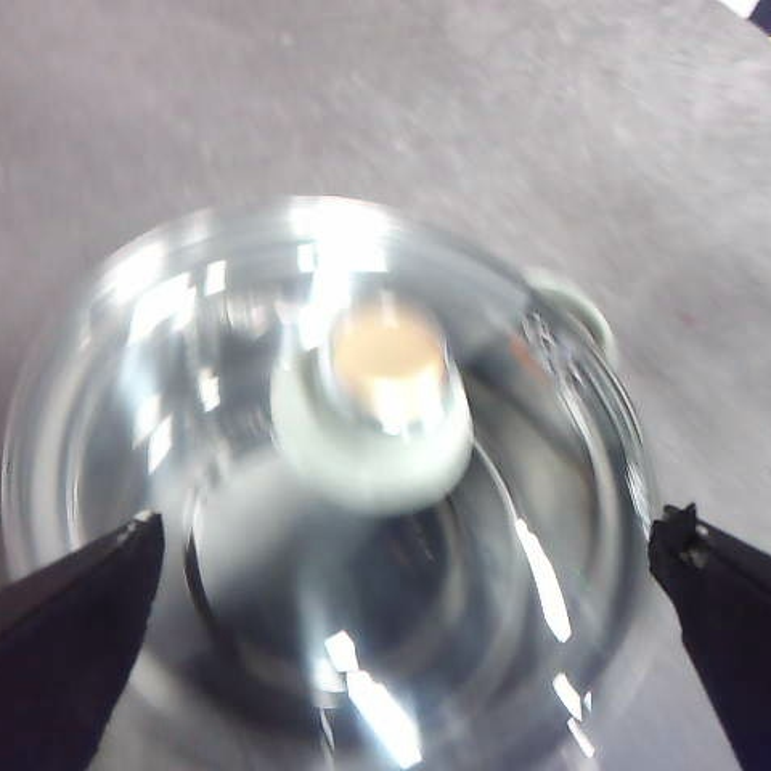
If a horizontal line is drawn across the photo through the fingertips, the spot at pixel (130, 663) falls below it.
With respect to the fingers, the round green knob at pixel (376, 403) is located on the left.
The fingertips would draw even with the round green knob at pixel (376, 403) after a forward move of 93 mm.
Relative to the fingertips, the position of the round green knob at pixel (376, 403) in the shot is higher.
